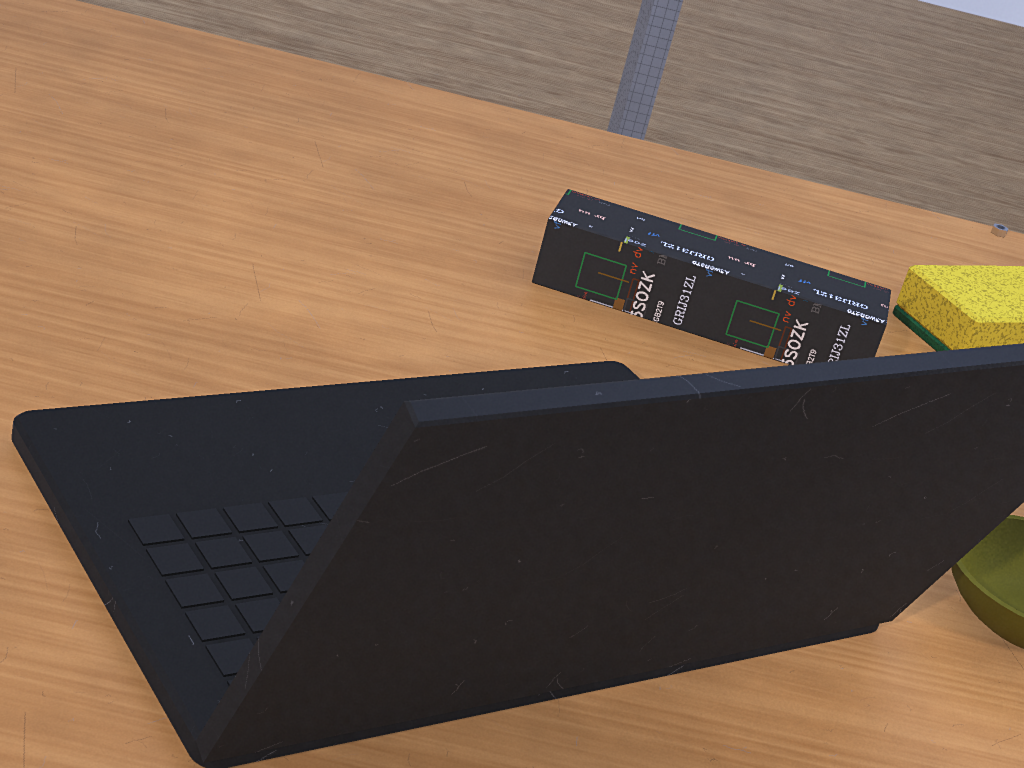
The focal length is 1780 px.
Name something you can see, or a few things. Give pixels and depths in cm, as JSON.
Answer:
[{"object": "box", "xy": [708, 284], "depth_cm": 92.4}]

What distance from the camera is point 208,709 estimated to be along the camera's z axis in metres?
0.577

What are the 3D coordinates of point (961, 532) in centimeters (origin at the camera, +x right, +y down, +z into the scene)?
(16.8, 5.6, 66.4)

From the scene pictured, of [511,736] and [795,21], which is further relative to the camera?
[795,21]

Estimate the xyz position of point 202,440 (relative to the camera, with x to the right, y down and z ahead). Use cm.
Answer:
(-12.5, 2.3, 71.7)

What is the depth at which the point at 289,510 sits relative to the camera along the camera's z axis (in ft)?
2.250

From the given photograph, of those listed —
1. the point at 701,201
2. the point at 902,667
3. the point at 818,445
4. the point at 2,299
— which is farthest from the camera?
the point at 701,201

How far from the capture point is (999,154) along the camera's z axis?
4146 mm

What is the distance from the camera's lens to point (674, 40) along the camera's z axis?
4349 mm

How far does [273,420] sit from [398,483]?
0.298 meters

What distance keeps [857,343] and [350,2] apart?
3265 mm

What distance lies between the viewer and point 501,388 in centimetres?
81.3

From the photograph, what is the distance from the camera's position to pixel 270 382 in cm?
79.4

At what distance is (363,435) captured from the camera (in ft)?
2.457

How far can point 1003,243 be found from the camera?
1169mm

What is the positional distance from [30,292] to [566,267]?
0.280 meters

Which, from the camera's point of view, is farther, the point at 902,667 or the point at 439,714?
the point at 902,667

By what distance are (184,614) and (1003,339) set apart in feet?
1.763
